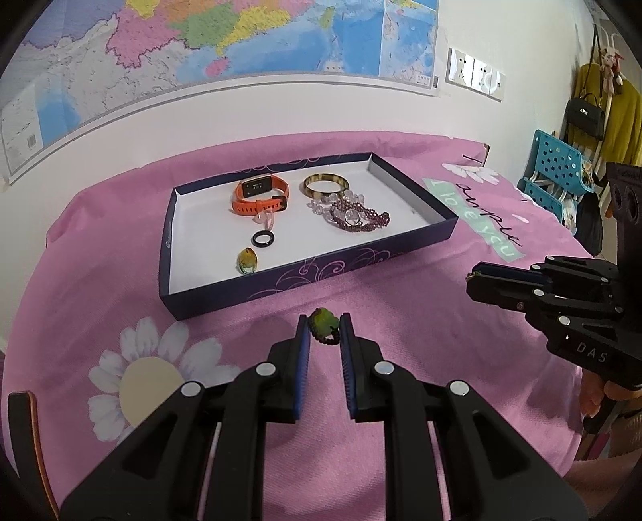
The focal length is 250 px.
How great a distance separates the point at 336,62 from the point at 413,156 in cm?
25.4

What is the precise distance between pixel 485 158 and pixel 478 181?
261 millimetres

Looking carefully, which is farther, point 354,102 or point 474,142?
point 474,142

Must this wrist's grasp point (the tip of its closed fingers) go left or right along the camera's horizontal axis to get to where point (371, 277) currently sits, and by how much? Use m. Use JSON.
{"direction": "right", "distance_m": 0.044}

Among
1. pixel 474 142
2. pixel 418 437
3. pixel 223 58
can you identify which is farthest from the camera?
pixel 474 142

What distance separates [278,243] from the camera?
0.805ft

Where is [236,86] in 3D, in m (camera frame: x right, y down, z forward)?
(-0.134, -0.267, 0.297)

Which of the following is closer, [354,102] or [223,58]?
[223,58]

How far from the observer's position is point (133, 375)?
0.130 metres

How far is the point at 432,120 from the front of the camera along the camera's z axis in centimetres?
45.5

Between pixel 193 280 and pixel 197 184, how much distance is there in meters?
0.149

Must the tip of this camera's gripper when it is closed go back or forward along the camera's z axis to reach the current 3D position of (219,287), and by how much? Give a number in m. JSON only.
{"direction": "forward", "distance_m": 0.038}

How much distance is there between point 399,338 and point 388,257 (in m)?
0.086

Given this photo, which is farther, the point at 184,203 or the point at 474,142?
the point at 474,142

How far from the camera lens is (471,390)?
0.205 ft

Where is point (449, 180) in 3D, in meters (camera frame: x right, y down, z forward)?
(0.224, -0.140, 0.382)

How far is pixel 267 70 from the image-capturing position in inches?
11.67

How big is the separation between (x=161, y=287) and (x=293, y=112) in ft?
1.136

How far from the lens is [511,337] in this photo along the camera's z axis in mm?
169

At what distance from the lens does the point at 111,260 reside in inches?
8.38

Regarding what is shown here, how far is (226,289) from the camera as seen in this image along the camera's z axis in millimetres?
173

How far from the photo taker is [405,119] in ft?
1.430

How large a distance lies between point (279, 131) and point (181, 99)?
17.8 centimetres

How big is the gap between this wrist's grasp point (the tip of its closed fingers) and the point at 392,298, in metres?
0.093

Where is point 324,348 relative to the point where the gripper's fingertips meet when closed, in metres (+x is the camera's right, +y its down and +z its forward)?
(0.001, 0.029, 0.038)

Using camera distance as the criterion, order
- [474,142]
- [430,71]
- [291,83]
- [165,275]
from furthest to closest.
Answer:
[474,142] > [430,71] > [291,83] > [165,275]

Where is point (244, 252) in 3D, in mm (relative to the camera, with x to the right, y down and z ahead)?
(-72, -6, 218)
